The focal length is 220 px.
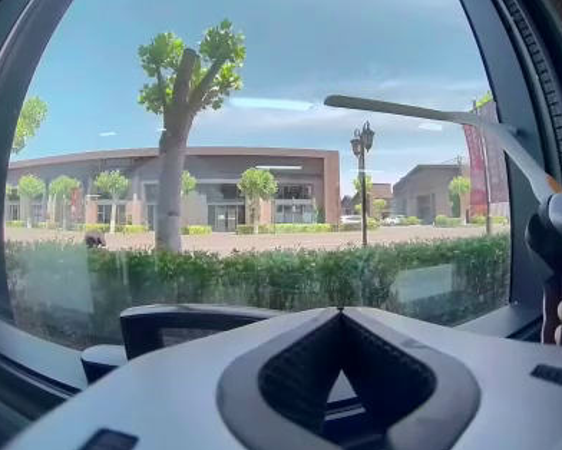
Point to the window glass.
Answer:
(281, 53)

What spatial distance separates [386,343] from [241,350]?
5.3cm

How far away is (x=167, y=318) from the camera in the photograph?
0.141 m

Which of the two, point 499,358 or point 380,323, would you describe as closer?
point 499,358

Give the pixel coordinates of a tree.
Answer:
(181, 118)

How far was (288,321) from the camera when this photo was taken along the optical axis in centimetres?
9.7

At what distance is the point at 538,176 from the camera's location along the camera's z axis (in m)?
0.074

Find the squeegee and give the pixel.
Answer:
(455, 118)

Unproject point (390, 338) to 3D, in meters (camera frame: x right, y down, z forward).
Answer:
(0.039, 0.044, 0.070)

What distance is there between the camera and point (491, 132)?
108mm

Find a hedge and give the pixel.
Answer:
(281,275)

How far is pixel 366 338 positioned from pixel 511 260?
26.9 cm

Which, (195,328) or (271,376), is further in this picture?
(195,328)

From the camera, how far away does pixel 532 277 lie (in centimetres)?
14.6

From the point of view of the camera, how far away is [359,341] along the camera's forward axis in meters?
0.086

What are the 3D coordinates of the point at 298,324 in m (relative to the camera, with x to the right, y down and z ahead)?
(0.006, 0.044, 0.093)

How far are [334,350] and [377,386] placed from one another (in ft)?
0.088

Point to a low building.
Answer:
(204, 181)

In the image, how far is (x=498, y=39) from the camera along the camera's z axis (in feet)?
0.440

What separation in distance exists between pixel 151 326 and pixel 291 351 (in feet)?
0.388

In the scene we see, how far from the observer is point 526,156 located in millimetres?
83

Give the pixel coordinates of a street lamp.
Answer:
(364, 145)
